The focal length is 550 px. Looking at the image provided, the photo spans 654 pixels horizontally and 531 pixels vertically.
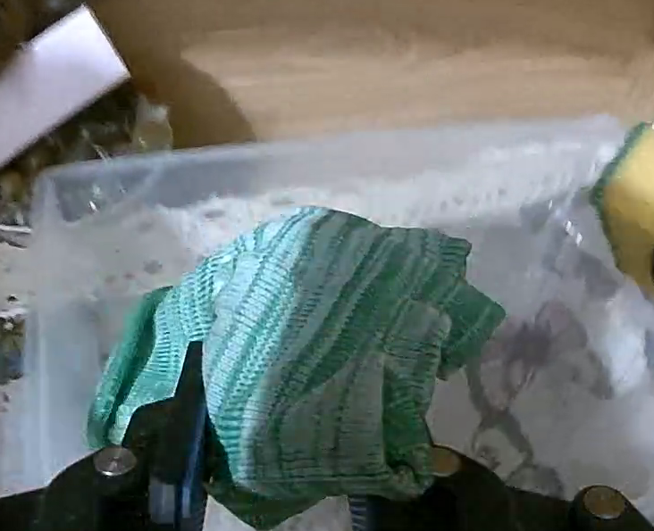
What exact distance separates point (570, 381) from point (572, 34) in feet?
0.873

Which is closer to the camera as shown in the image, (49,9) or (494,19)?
(49,9)

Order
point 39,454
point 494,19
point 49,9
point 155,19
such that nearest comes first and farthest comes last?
point 39,454 < point 49,9 < point 155,19 < point 494,19

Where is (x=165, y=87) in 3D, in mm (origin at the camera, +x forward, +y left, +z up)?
(280, 88, 97)

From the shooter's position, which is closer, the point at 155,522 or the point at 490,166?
the point at 155,522

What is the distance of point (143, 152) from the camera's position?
0.230 metres

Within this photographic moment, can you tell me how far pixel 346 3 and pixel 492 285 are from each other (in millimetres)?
171

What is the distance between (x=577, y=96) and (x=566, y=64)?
4.2 cm

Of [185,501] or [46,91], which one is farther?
[46,91]

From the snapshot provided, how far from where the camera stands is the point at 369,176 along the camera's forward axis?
0.240 meters

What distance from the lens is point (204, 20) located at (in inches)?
10.20

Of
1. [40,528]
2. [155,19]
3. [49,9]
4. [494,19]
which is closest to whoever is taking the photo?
[40,528]

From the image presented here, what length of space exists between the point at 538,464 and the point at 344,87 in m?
0.239

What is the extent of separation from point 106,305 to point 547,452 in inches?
7.38

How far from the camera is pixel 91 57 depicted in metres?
0.185

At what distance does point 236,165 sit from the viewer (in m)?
0.207

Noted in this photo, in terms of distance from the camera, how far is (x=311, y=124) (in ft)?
1.105

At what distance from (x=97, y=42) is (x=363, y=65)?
177 mm

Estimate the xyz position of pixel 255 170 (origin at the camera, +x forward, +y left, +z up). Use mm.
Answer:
(214, 28, 38)

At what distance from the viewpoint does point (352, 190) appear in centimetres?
24.6

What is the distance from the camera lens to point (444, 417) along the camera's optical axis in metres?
0.202

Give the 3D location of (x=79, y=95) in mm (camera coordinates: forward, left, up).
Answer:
(192, 97, 66)

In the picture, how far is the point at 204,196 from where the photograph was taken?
21.6 centimetres
